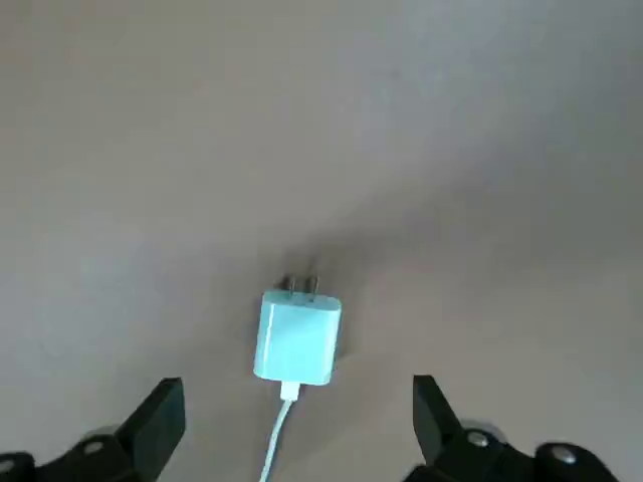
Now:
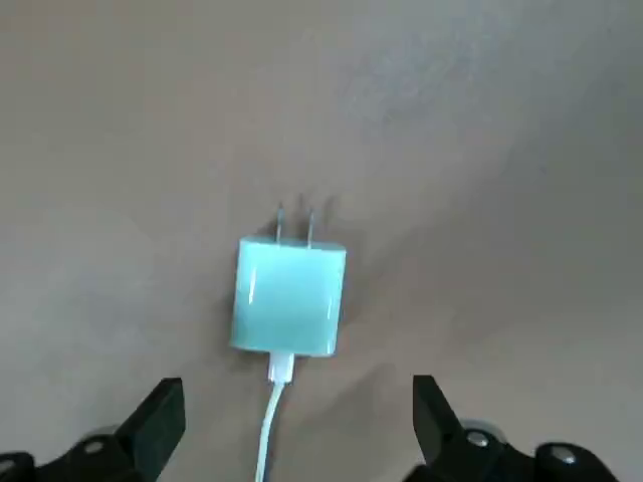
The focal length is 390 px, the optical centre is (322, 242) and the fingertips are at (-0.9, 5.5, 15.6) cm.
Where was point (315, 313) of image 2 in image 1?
[316, 355]
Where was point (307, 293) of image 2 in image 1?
[311, 341]
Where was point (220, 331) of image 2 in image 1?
[245, 346]
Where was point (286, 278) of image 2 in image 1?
[296, 329]
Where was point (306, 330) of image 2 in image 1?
[309, 367]
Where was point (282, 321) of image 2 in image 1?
[292, 360]
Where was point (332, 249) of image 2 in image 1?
[330, 309]
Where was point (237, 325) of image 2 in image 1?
[258, 360]
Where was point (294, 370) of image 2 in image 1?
[300, 391]
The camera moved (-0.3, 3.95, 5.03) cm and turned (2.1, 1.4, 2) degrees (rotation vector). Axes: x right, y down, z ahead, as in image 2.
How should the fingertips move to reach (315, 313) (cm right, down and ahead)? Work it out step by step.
Match in image 1: (316, 355)
Lens distortion: small
Without the rotation = (316, 355) rotated by (-2.1, -1.4, -2) degrees = (311, 371)
Shift in y = 371 - 313 = 58 px
Pixels from centre = 371 - 242 = 129 px
Depth = (focal length · move down - pixels from centre · move ahead) / shift = (390 · 3.95 - 129 · 5.03) / 58 = (1540.5 - 648.87) / 58 = 891.63 / 58 = 15.4 cm
Right of the camera = (x - centre x) · depth / focal length = (315 - 322) · 15.4 / 390 = -0.3 cm
Down from the camera = (y - centre y) · depth / focal length = (313 - 242) · 15.4 / 390 = 2.8 cm
From the fingertips = (right, down, depth) - fingertips = (-0.3, 2.8, 15.4) - (-0.9, 5.5, 15.6) = (0.6, -2.7, -0.2) cm
Between the fingers? no
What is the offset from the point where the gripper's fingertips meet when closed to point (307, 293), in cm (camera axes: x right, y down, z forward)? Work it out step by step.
Match in image 1: (311, 341)
Lens distortion: small
Without the rotation = (311, 341) rotated by (-2.1, -1.4, -2) degrees = (305, 357)
Shift in y = 357 - 293 = 64 px
Pixels from centre = 357 - 242 = 115 px
Depth = (focal length · move down - pixels from centre · move ahead) / shift = (390 · 3.95 - 115 · 5.03) / 64 = (1540.5 - 578.45) / 64 = 962.05 / 64 = 15.0 cm
Right of the camera = (x - centre x) · depth / focal length = (307 - 322) · 15.0 / 390 = -0.6 cm
Down from the camera = (y - centre y) · depth / focal length = (293 - 242) · 15.0 / 390 = 2.0 cm
From the fingertips = (right, down, depth) - fingertips = (-0.6, 2.0, 15.0) - (-0.9, 5.5, 15.6) = (0.3, -3.5, -0.6) cm
Between the fingers? no
